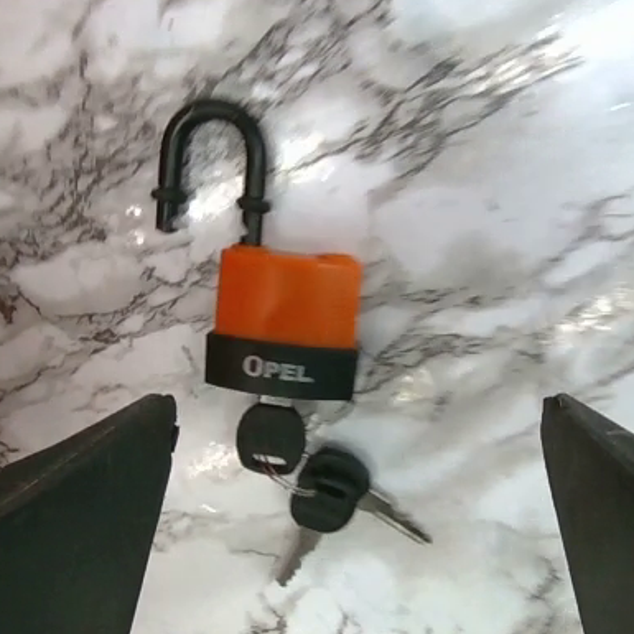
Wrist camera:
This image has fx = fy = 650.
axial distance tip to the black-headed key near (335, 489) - 0.016m
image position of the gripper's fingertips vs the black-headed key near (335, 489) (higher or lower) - higher
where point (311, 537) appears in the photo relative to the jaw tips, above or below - below
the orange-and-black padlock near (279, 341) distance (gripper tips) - 0.048m
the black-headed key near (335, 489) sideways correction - left 0.010m
